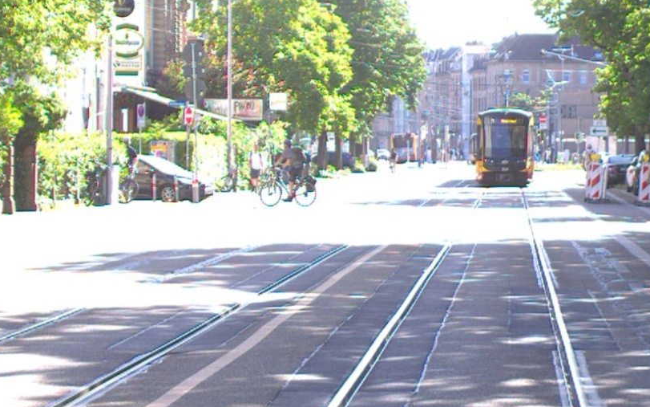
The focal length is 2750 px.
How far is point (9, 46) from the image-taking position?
51137mm

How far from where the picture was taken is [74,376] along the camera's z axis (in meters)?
18.7

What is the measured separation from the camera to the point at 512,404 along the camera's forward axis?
16791 mm

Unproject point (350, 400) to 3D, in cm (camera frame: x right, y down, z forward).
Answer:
(16, 121, 1704)

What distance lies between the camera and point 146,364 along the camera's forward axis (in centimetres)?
1958

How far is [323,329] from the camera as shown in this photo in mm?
23348

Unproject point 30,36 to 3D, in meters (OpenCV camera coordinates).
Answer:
(-5.54, -3.13, 51.96)

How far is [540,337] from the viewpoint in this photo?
74.3 ft

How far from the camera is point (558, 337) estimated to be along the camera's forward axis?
22.6m

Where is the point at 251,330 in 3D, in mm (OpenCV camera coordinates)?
(-629, 1075, 23531)

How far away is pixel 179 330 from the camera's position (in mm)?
23420

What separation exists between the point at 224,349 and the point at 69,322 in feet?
11.6

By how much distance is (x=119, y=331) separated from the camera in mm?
23129

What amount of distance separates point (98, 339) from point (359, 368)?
335cm
